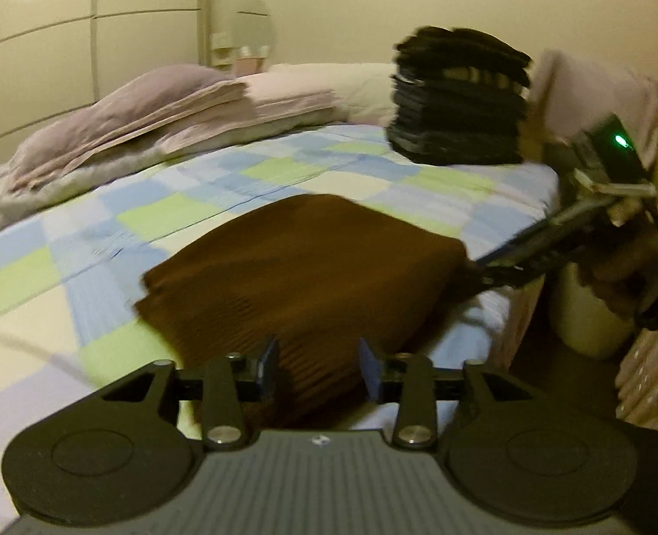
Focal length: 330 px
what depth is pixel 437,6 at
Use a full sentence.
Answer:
Pixel 437,6 has a depth from the camera of 98.3 centimeters.
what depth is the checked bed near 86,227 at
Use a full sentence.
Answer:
The checked bed near 86,227 has a depth from the camera of 44.3 centimeters.
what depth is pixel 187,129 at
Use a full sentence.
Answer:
Pixel 187,129 has a depth from the camera of 77.4 centimeters.
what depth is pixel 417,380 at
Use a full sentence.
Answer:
Pixel 417,380 has a depth from the camera of 8.5 centimeters.
